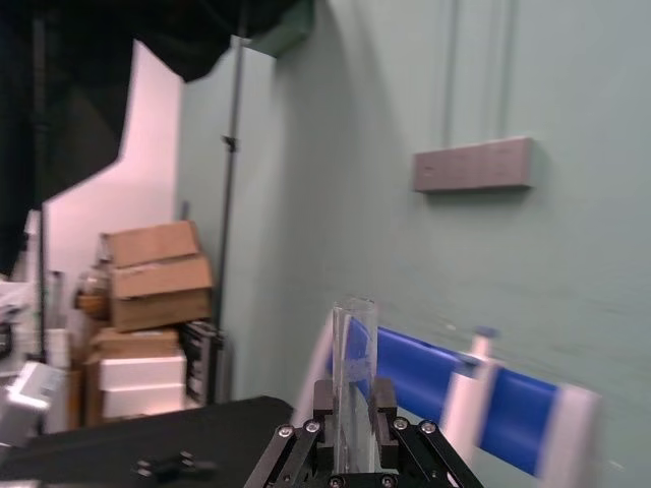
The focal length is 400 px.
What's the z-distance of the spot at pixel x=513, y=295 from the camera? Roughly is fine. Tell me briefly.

From where the picture was taken, the spot at pixel x=513, y=295 is about 29 inches away.

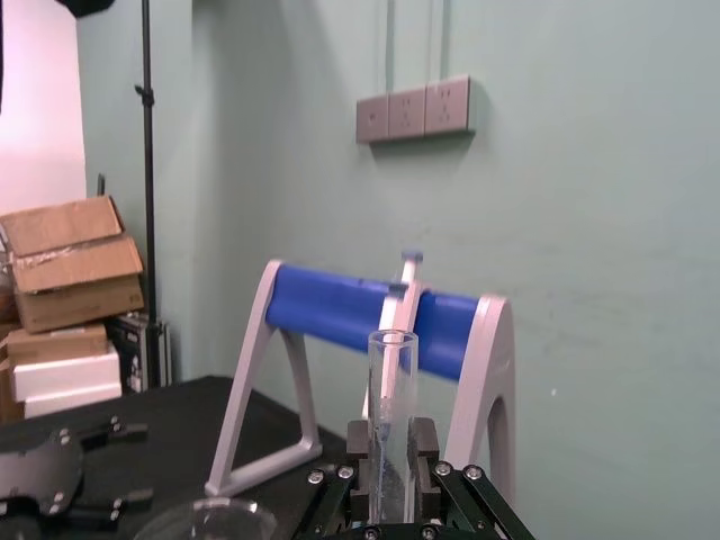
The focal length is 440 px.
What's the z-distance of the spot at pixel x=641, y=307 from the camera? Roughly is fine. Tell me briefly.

From where the picture was taken, the spot at pixel x=641, y=307 is about 25 inches away.

